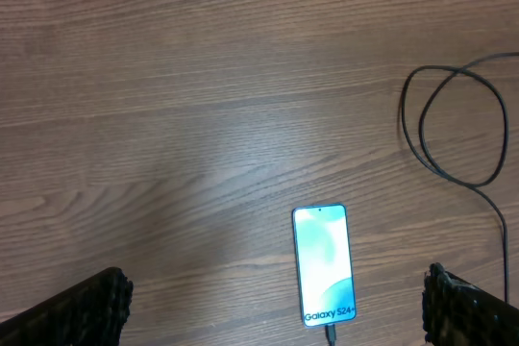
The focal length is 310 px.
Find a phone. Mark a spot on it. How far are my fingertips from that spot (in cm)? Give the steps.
Where the fingertips would meet: at (276, 284), depth ≈ 9.5 cm
Phone: at (320, 220), depth ≈ 42.4 cm
Ahead = object depth - fingertip depth = 42.4 - 9.5 = 32.9 cm
Right of the fingertips ≈ 5.6 cm
Down from the fingertips ≈ 3.0 cm
Distance = √(ahead² + right² + down²) = √(32.9² + 5.6² + 3.0²) = 33.5 cm
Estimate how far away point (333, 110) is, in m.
0.452
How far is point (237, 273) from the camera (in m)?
0.405
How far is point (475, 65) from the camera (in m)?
0.510
